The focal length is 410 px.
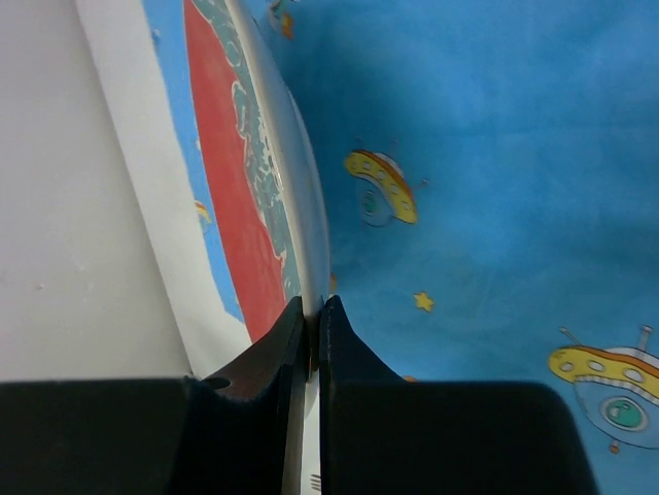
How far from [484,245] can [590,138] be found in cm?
5.8

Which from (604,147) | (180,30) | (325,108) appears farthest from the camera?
(180,30)

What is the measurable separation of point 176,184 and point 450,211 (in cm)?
40.0

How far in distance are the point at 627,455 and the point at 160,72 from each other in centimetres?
46.8

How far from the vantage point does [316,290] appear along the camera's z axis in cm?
13.1

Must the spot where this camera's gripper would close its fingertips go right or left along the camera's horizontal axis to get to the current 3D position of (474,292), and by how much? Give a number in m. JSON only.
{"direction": "right", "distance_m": 0.070}

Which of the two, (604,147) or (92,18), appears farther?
(92,18)

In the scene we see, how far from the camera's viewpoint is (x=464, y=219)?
174 mm

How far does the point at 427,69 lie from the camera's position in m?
0.164

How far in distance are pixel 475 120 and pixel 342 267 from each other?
0.130 m

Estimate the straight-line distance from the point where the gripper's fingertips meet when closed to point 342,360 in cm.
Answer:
6.3

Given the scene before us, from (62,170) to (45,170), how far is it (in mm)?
22

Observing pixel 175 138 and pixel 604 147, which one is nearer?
pixel 604 147

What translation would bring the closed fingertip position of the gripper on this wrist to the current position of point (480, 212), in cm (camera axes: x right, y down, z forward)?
(6.6, -3.5, 1.8)

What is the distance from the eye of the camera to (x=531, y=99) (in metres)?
0.137

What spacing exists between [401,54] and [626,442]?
176 millimetres

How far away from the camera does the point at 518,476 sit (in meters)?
0.029

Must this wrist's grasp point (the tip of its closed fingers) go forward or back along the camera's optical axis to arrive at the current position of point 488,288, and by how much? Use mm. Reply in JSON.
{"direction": "forward", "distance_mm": 27}

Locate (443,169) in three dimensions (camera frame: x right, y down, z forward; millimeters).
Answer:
(48, -35, 174)

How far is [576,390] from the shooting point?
6.26 inches

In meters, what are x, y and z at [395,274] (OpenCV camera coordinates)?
(0.035, 0.013, 0.222)

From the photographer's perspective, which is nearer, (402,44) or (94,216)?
(402,44)

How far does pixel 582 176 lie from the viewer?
13.2 cm

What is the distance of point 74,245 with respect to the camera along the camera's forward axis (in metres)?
0.681

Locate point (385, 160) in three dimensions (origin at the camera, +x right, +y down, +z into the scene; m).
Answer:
(0.026, -0.044, 0.199)

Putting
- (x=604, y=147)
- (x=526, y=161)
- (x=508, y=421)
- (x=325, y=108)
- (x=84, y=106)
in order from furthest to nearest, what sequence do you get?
(x=84, y=106) → (x=325, y=108) → (x=526, y=161) → (x=604, y=147) → (x=508, y=421)

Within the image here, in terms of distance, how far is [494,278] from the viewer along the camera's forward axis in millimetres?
172
